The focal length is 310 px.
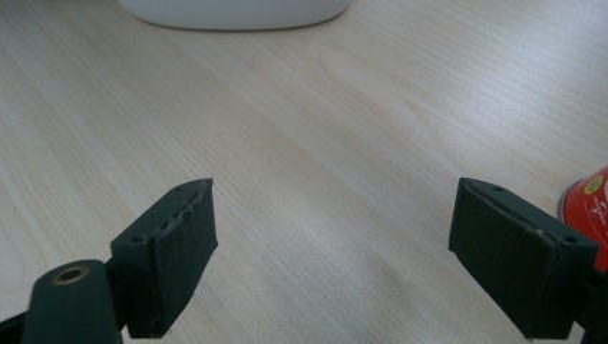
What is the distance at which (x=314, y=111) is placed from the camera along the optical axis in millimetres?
177

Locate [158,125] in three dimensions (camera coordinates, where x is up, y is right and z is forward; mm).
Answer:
(25, -78, 167)

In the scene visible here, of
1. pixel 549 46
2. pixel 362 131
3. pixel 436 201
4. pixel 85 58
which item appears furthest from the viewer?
pixel 549 46

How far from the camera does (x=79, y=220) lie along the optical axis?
0.449 ft

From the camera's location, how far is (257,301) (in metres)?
0.122

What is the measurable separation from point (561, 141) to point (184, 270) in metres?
0.203

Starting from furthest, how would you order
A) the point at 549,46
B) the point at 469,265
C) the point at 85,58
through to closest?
1. the point at 549,46
2. the point at 85,58
3. the point at 469,265

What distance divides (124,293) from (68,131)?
0.466 feet

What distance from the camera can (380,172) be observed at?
15.7 cm

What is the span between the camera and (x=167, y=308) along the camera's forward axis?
0.065 metres

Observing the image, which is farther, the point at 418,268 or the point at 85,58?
the point at 85,58

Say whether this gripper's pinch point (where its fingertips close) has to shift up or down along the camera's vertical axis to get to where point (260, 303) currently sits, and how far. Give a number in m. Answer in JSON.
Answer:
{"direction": "down", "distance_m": 0.045}

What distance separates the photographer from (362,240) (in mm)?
137

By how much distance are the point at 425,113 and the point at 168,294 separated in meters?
0.162

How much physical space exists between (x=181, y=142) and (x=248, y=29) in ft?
0.332

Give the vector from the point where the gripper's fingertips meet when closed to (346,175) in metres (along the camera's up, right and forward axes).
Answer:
(0.005, 0.012, 0.042)

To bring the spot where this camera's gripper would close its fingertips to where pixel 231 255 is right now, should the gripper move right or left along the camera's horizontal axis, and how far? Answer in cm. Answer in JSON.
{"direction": "left", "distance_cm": 3.9}

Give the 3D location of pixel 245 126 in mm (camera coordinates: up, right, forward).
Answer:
(24, -31, 169)

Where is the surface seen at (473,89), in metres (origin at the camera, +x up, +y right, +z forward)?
(0.051, 0.105, 0.192)

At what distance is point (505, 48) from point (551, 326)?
212 mm

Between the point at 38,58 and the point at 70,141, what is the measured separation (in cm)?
7.7

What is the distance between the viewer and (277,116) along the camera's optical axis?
0.570 ft

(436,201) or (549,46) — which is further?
(549,46)

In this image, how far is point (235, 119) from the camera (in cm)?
17.1

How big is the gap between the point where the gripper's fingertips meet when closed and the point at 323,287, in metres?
0.043

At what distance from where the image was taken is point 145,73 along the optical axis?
0.188 meters

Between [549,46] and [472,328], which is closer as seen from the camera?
[472,328]
